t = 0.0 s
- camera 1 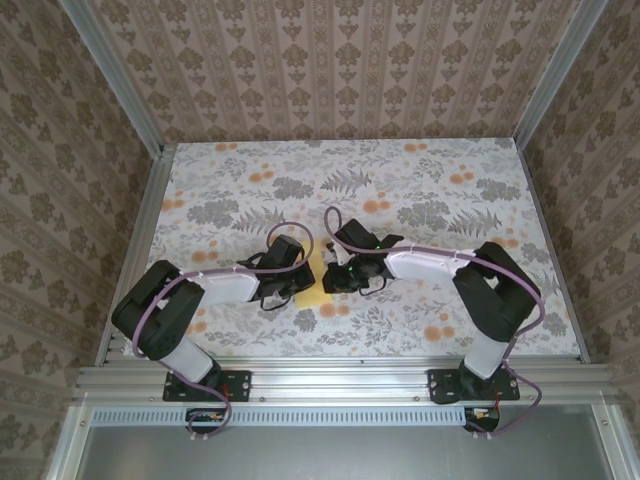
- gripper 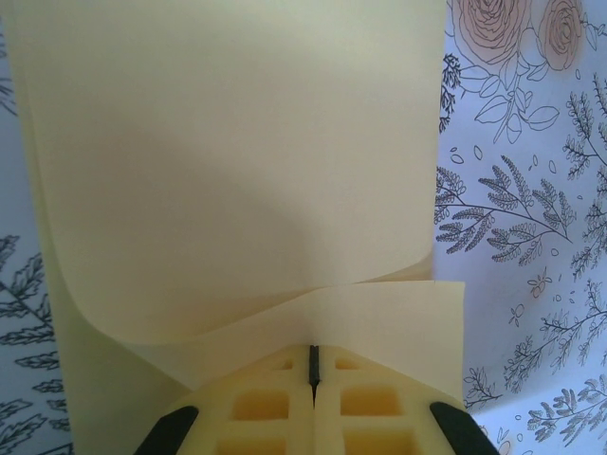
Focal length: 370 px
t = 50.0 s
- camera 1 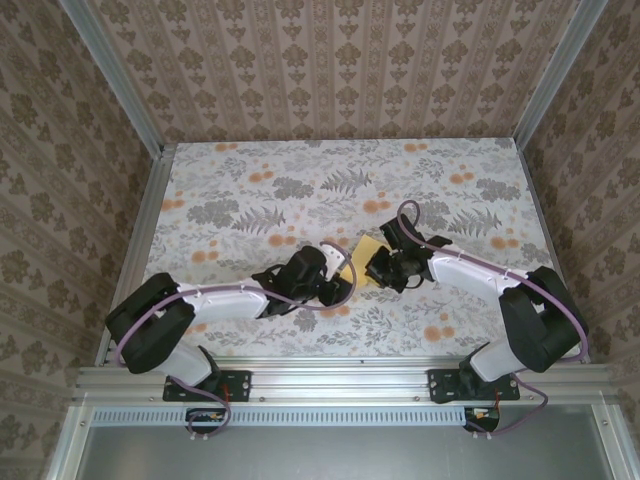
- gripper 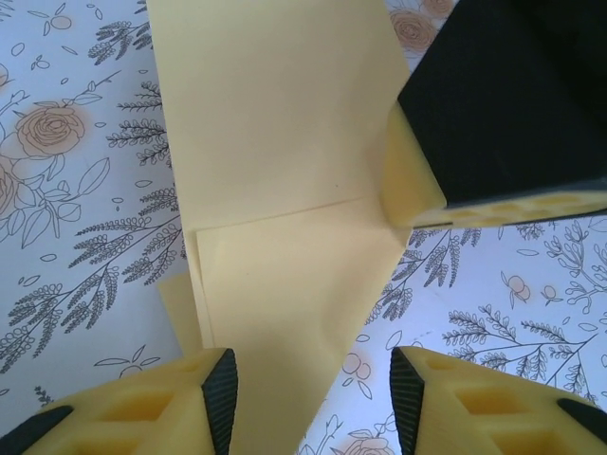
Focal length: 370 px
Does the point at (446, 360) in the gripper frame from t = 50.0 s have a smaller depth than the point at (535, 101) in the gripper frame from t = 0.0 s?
Yes.
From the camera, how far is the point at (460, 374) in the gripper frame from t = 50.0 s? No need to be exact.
3 inches.
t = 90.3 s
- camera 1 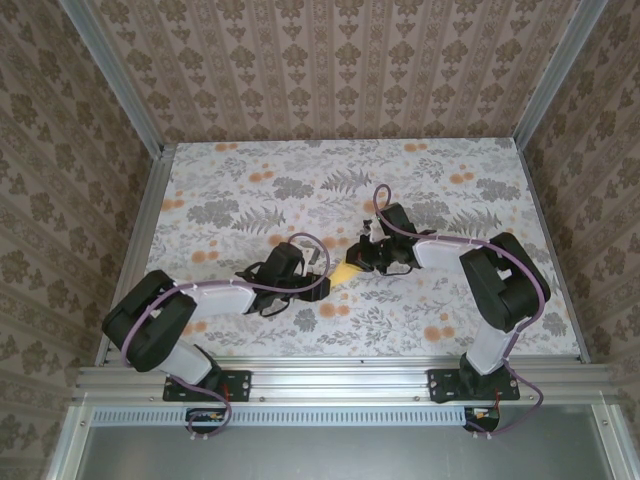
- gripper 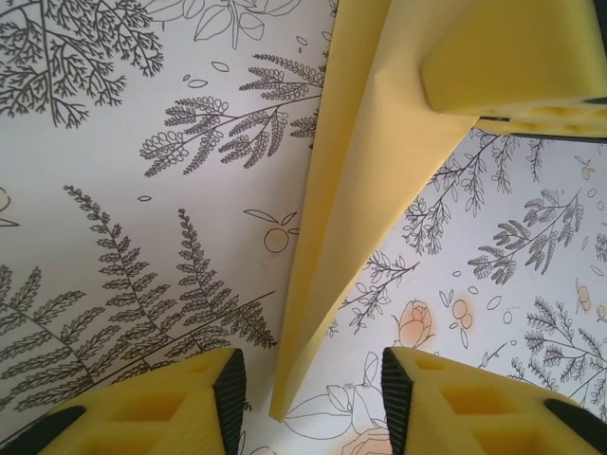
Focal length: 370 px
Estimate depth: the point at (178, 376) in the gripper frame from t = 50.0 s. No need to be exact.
3 inches.
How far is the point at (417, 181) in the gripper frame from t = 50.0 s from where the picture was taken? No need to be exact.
4 inches.
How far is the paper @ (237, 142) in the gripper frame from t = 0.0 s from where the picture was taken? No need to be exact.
3 inches.
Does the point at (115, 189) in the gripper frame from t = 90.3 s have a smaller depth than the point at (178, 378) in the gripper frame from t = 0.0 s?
No.
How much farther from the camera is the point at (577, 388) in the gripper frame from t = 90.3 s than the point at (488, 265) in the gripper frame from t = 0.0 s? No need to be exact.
2 inches.
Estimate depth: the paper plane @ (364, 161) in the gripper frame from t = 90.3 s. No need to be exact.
4 inches.
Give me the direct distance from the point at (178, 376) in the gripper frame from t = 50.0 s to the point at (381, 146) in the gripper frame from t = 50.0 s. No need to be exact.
4 inches.
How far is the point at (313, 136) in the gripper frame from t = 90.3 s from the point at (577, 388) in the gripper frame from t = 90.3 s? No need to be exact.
7 inches.
